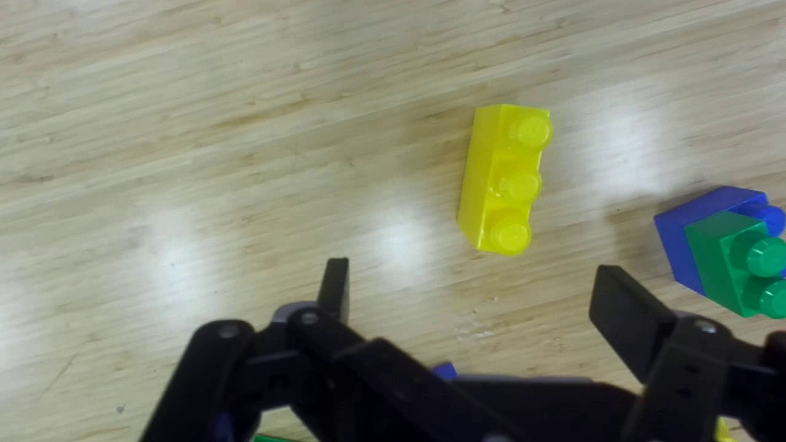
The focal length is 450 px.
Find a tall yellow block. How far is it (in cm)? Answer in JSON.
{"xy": [511, 129], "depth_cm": 27.1}
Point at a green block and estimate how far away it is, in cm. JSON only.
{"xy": [738, 253], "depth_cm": 29.6}
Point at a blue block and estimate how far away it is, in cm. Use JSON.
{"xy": [738, 200], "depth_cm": 33.7}
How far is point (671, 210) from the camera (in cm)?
37.0
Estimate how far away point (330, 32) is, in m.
0.342
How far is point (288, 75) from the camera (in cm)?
34.9
